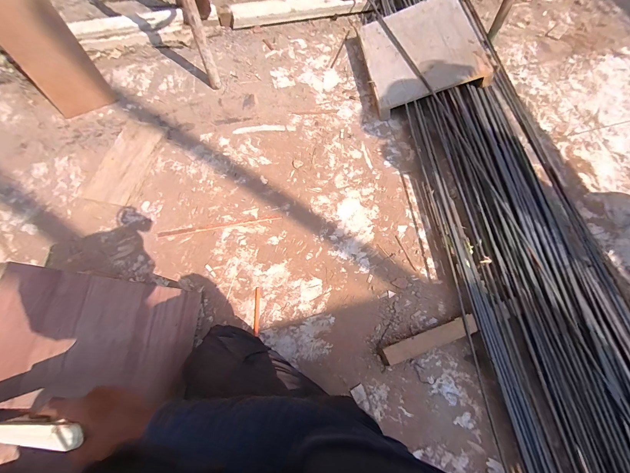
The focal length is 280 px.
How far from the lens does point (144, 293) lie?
2.267 ft

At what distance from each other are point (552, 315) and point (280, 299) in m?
0.774

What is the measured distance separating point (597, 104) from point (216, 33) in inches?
67.22

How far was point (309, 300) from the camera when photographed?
0.870 metres

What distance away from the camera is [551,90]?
4.004 ft

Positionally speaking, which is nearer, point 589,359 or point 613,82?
point 589,359

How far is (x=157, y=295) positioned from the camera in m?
0.717

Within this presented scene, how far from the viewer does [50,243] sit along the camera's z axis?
0.925 meters

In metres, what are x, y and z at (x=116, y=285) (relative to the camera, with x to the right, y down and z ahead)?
(-0.459, 0.113, 0.646)

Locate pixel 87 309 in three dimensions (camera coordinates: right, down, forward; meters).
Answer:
(-0.474, 0.152, 0.581)

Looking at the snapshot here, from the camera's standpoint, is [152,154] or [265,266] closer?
[265,266]

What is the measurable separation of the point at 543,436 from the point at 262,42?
1702mm

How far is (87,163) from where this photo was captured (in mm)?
1024

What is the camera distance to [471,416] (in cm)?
77.1

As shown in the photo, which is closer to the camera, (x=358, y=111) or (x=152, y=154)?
(x=152, y=154)

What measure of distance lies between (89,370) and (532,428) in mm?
1045

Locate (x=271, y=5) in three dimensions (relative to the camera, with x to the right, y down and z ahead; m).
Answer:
(-0.200, -1.071, 1.294)

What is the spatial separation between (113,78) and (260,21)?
69.1 centimetres

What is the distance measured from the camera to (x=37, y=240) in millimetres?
922

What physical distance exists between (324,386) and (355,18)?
5.197ft

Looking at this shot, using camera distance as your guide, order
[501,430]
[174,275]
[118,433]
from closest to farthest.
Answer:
[118,433]
[501,430]
[174,275]

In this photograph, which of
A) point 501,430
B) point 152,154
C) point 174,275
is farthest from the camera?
point 152,154

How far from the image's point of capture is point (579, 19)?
1.414m
